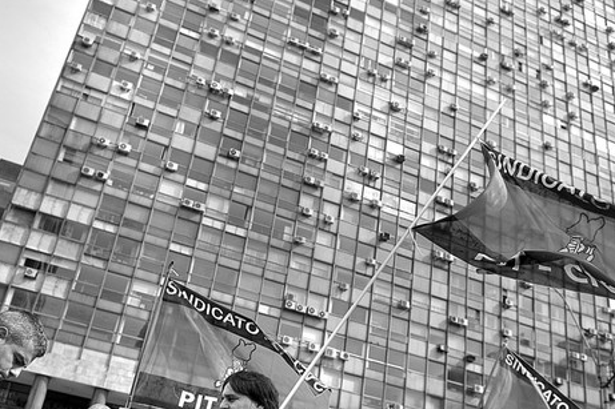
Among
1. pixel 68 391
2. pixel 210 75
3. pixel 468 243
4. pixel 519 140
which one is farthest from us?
pixel 519 140

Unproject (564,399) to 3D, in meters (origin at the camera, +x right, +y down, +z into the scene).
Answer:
(5.22, 3.96, 12.54)

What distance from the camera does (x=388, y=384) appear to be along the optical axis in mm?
34528

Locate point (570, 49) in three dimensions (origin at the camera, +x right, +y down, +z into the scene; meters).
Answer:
(22.38, -13.14, 54.39)

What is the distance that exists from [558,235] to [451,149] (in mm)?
34782

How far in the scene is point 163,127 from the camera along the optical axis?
35.6 m

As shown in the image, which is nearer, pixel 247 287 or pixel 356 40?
pixel 247 287

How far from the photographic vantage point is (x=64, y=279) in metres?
30.3

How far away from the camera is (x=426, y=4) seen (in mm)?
49629

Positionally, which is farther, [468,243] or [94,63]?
[94,63]

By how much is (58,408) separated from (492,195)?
27.9 m

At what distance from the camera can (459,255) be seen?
33.6 feet

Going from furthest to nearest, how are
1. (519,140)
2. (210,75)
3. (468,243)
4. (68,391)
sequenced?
1. (519,140)
2. (210,75)
3. (68,391)
4. (468,243)

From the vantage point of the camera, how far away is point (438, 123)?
44.6 metres

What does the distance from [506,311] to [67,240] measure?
88.8 ft

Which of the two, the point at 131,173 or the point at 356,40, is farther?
the point at 356,40

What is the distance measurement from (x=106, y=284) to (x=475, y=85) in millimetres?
31359

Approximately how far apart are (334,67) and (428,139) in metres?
8.19

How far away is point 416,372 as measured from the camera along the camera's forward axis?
35600mm

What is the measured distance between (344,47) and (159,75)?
13.8m

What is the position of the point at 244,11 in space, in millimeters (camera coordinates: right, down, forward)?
(-4153, -12706, 41558)

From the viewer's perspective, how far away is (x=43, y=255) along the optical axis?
3045 centimetres

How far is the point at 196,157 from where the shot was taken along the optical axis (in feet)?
117
